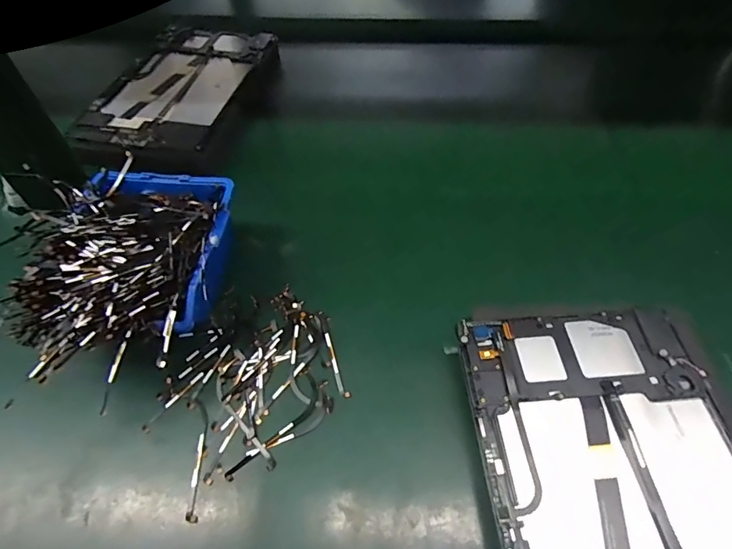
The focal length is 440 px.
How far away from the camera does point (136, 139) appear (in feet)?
1.48

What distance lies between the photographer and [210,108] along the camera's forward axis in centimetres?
48.0

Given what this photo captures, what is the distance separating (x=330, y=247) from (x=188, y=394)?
172 millimetres

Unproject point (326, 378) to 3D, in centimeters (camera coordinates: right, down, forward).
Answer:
(-2.9, 7.5, 31.9)

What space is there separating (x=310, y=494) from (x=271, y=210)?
0.24m

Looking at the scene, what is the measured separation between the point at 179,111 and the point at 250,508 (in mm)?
408

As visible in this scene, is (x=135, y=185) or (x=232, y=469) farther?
(x=135, y=185)

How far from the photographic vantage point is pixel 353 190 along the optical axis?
17.66 inches

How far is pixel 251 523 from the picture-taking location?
270mm

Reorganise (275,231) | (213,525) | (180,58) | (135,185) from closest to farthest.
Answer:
(213,525), (135,185), (275,231), (180,58)

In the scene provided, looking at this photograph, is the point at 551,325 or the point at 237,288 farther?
the point at 237,288

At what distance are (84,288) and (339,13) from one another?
2.864ft

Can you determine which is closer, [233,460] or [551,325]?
[233,460]

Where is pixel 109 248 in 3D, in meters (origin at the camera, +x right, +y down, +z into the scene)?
(-0.176, -0.018, 0.302)

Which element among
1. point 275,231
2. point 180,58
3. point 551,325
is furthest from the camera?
point 180,58

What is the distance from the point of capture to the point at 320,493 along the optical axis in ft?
0.91

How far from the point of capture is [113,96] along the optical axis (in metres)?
0.51

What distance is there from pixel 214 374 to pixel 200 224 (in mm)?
111

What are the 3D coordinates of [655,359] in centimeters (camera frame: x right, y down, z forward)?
(19.5, 5.7, 29.7)

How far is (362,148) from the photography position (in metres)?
0.48

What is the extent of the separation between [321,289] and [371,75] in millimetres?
344

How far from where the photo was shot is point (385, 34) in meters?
0.62

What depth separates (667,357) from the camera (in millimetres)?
296
